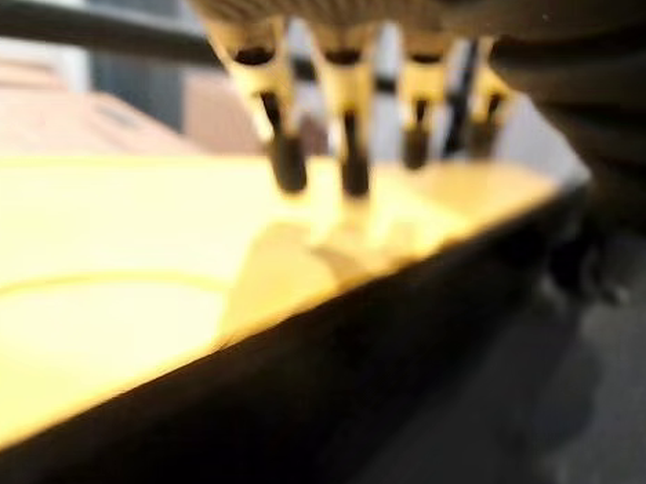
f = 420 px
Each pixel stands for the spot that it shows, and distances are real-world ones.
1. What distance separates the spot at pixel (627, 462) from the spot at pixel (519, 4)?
approximately 12.9 cm
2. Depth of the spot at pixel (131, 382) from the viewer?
approximately 6.8 cm
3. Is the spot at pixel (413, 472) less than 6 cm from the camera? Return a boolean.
false
